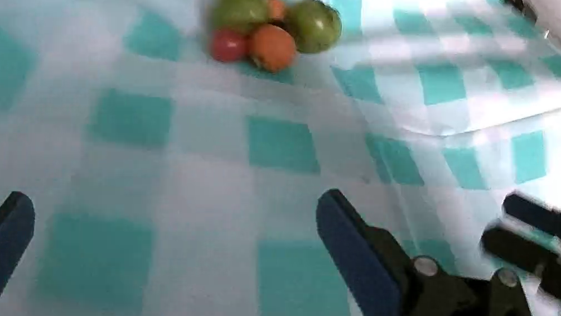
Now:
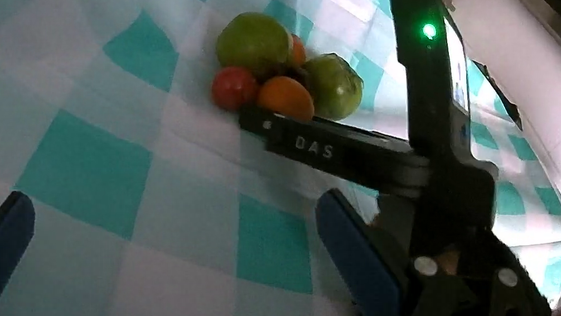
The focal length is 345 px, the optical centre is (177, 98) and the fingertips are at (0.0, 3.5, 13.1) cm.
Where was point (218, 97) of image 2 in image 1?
[218, 55]
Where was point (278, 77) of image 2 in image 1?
[263, 29]
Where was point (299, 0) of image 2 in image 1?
out of view
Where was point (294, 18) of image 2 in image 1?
out of view
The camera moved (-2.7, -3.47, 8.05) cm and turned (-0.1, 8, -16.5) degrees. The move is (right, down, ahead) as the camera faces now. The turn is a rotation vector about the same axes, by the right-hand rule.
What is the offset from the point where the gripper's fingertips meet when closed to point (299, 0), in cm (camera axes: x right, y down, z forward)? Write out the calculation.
In image 1: out of view, so can't triangulate
Depth ≈ 32.2 cm
Right of the camera ≈ 12.4 cm
Down from the camera ≈ -9.8 cm
From the fingertips = (right, down, depth) - fingertips = (12.4, -9.8, 32.2) - (0.0, 3.5, 13.1) = (12.4, -13.3, 19.1) cm
Would closing now pinch that exact spot? no
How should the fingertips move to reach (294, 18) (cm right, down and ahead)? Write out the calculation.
In image 1: out of view, so can't triangulate
Depth ≈ 32.5 cm
Right of the camera ≈ 11.7 cm
Down from the camera ≈ -8.0 cm
From the fingertips = (right, down, depth) - fingertips = (11.7, -8.0, 32.5) - (0.0, 3.5, 13.1) = (11.7, -11.5, 19.4) cm
Would closing now pinch that exact spot? no
